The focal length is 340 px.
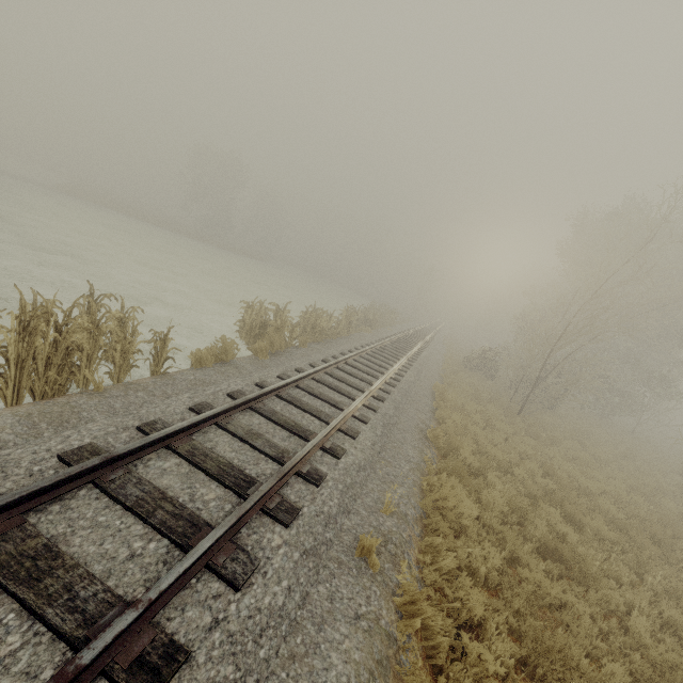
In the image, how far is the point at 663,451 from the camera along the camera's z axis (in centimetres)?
2233

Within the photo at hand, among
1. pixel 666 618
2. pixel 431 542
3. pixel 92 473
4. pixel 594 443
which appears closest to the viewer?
pixel 92 473

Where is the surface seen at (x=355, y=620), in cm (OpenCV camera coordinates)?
(15, 286, 350)

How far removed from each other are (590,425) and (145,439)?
2562cm

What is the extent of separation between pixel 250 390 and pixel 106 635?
5.02 m

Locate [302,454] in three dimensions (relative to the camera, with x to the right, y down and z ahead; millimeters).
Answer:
(-603, 1742, 5285)

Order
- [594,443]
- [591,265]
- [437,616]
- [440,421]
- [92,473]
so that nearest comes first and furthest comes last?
1. [92,473]
2. [437,616]
3. [440,421]
4. [594,443]
5. [591,265]

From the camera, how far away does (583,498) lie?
977 cm

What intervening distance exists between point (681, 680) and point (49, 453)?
8.24 meters

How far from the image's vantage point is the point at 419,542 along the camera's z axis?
17.3 feet

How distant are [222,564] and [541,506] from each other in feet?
23.0

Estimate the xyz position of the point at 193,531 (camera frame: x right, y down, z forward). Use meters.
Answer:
(-1.52, 1.96, 3.51)

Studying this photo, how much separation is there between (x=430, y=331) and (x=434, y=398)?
27.4 metres

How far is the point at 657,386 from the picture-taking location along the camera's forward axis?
76.2ft

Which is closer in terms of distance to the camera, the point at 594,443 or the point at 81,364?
the point at 81,364

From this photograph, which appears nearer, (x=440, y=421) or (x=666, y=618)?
(x=666, y=618)

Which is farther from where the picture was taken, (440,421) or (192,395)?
(440,421)

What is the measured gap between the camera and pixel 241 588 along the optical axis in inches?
127

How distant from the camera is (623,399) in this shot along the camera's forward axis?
25344mm

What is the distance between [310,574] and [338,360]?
781cm

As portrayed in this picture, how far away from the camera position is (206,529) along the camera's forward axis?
11.7 feet

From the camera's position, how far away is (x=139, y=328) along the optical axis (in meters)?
10.5
